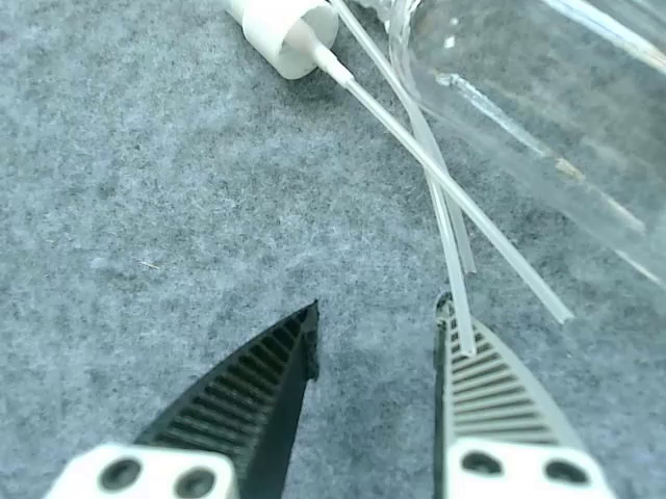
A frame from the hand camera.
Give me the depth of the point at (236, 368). 10.6cm
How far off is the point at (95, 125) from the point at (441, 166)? 11.4cm
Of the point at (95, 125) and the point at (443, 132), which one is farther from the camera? the point at (95, 125)
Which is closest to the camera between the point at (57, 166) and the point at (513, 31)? the point at (513, 31)
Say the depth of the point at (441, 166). 13.4cm
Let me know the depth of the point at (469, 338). 10.9cm
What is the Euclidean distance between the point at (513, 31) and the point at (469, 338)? 8.8cm
